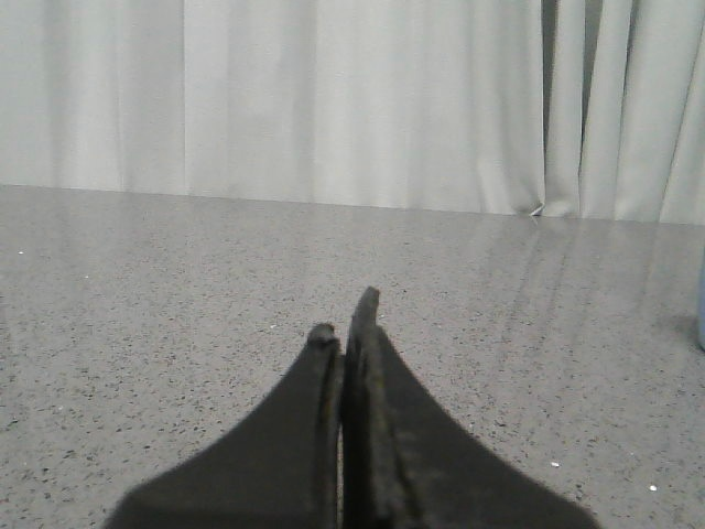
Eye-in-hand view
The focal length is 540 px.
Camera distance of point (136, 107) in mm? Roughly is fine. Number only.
749
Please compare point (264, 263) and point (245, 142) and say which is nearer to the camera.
point (264, 263)
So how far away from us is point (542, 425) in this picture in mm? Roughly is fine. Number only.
298
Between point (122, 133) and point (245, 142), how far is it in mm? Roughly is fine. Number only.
169
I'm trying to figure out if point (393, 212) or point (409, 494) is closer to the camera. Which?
point (409, 494)
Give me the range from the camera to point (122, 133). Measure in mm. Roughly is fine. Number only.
759
